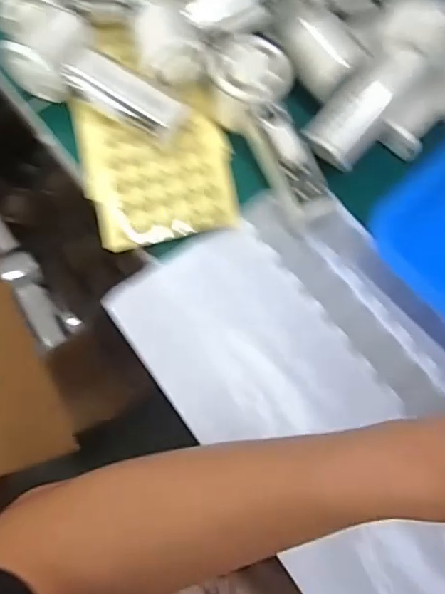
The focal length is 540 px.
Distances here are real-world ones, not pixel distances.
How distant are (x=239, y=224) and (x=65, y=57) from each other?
19.3cm

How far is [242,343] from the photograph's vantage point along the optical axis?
398 millimetres

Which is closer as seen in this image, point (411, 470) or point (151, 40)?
point (411, 470)

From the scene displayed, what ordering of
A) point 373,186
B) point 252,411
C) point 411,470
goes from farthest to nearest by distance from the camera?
1. point 373,186
2. point 252,411
3. point 411,470

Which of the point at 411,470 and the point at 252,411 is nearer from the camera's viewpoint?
the point at 411,470

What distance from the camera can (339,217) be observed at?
409mm

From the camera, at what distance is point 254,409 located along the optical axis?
38.7cm

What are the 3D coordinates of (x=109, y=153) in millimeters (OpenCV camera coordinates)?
(-94, -119, 431)

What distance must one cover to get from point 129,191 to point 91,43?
13.6cm

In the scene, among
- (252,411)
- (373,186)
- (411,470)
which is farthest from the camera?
(373,186)

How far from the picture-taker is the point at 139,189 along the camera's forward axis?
419 mm

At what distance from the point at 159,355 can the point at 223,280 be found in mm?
72

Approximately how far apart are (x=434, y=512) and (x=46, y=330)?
65.4cm

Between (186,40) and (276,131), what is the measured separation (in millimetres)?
108

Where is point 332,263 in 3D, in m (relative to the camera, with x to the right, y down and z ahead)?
(0.082, -0.027, 0.410)

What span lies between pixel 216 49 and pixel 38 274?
49.3cm

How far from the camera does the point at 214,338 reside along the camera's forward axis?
396 millimetres

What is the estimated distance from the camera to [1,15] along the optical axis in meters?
0.430

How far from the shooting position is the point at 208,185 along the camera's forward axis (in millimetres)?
418

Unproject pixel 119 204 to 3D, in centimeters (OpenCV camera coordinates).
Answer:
(-8.1, -7.4, 41.3)

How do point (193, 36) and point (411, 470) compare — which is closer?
point (411, 470)

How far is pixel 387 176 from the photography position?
446mm

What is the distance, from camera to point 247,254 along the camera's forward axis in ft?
1.335
